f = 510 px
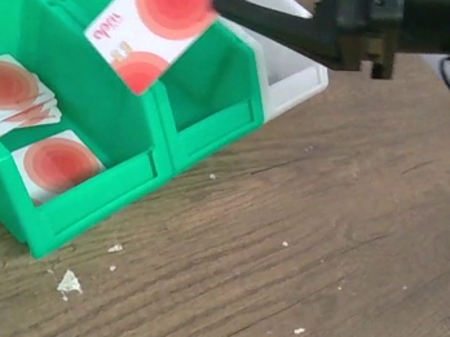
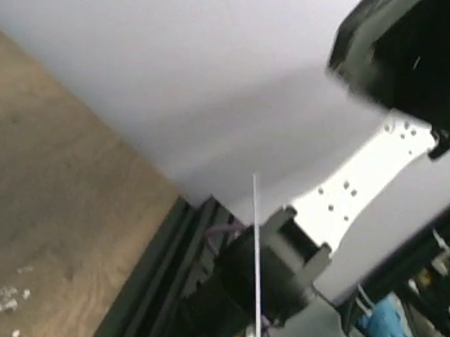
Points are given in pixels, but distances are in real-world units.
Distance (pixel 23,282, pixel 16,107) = 10 inches
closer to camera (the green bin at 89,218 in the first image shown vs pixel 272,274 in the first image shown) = the green bin at 89,218 in the first image shown
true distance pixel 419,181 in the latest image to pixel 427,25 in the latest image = 23 inches
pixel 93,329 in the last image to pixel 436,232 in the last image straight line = 21 inches
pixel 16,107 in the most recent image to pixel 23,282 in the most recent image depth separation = 7 inches
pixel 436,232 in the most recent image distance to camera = 29 inches
